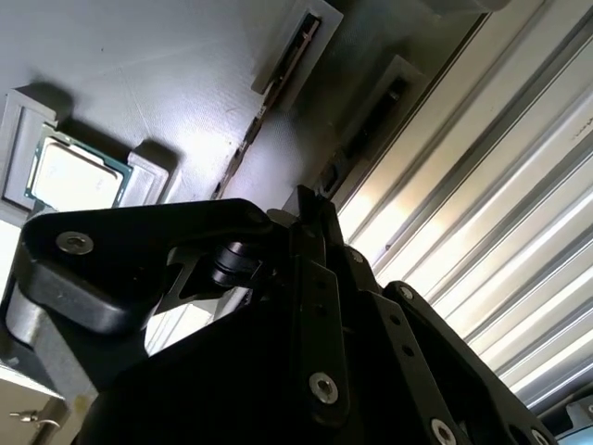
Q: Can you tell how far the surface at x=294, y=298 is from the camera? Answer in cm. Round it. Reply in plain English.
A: About 8 cm from the camera.
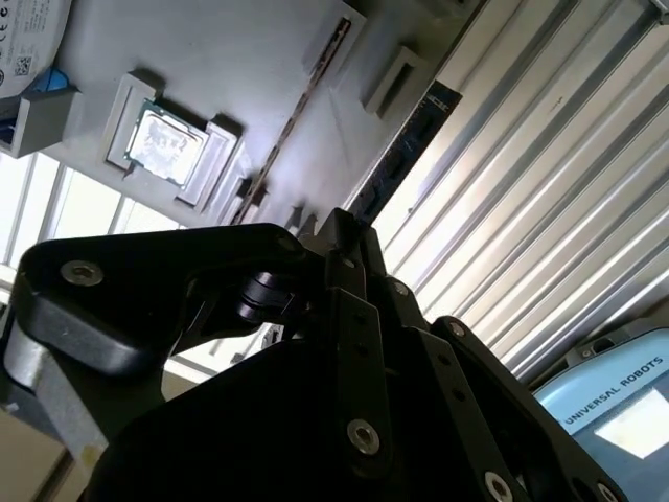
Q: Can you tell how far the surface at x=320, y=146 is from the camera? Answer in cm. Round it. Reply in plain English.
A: About 24 cm from the camera.
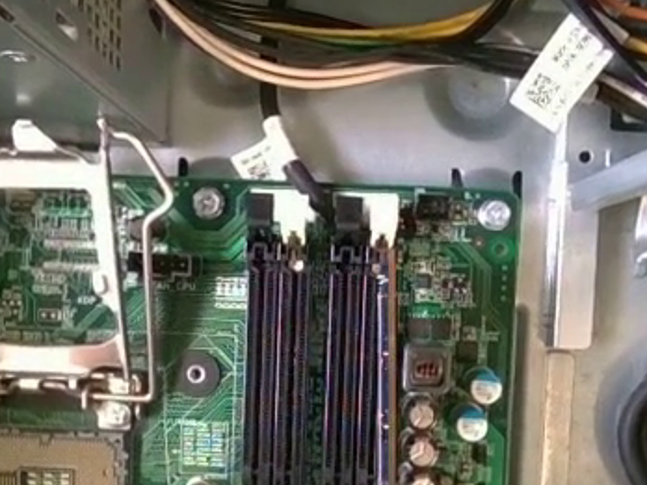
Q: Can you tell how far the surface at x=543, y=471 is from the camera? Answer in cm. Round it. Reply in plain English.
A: About 19 cm from the camera.
